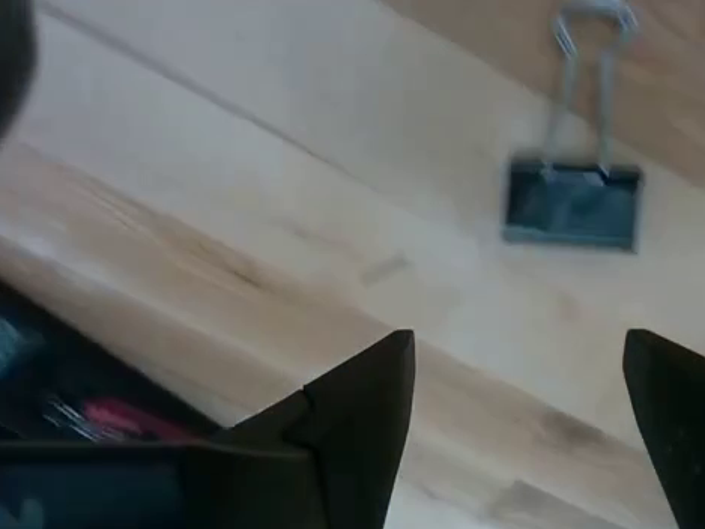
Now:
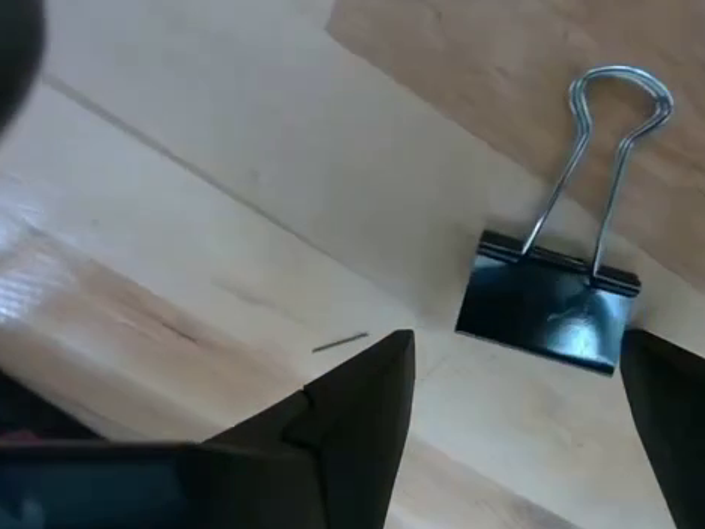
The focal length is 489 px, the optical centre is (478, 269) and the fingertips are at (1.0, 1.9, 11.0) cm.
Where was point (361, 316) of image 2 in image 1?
[409, 241]
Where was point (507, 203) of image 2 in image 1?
[522, 123]
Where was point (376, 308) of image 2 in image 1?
[422, 233]
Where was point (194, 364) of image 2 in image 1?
[258, 308]
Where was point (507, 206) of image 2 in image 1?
[523, 127]
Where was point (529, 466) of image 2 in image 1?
[557, 373]
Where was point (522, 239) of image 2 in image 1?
[541, 156]
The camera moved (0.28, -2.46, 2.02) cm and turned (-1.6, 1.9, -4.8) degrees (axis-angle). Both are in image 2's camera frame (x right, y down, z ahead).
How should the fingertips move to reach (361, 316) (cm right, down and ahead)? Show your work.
In image 1: (409, 241)
Lens distortion: small
With the camera's turn undone = (409, 241) rotated by (1.6, -1.9, 4.8) degrees = (395, 221)
Disparity in y = 221 - 316 = -95 px
Pixels from centre = 221 - 269 = -48 px
Depth = (focal length · move down - pixels from centre · move ahead) / disparity = (489 · (-2.46) - (-48) · 2.02) / (-95) = (-1202.94 - (-96.96)) / (-95) = -1105.98 / (-95) = 11.6 cm
Right of the camera = (x - centre x) · depth / focal length = (361 - 478) · 11.6 / 489 = -2.8 cm
Down from the camera = (y - centre y) · depth / focal length = (316 - 269) · 11.6 / 489 = 1.1 cm
From the fingertips = (right, down, depth) - fingertips = (-2.8, 1.1, 11.6) - (1.0, 1.9, 11.0) = (-3.8, -0.8, 0.6) cm
Between the fingers? maybe
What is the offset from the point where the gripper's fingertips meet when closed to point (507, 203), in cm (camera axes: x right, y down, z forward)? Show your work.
In image 1: (522, 123)
Lens distortion: small
With the camera's turn undone = (522, 123) rotated by (1.6, -1.9, 4.8) degrees = (519, 112)
Disparity in y = 112 - 203 = -91 px
Pixels from centre = 112 - 269 = -157 px
Depth = (focal length · move down - pixels from centre · move ahead) / disparity = (489 · (-2.46) - (-157) · 2.02) / (-91) = (-1202.94 - (-317.14)) / (-91) = -885.8 / (-91) = 9.7 cm
Right of the camera = (x - centre x) · depth / focal length = (507 - 478) · 9.7 / 489 = 0.6 cm
Down from the camera = (y - centre y) · depth / focal length = (203 - 269) · 9.7 / 489 = -1.3 cm
From the fingertips = (right, down, depth) - fingertips = (0.6, -1.3, 9.7) - (1.0, 1.9, 11.0) = (-0.4, -3.2, -1.3) cm
Between the fingers? no
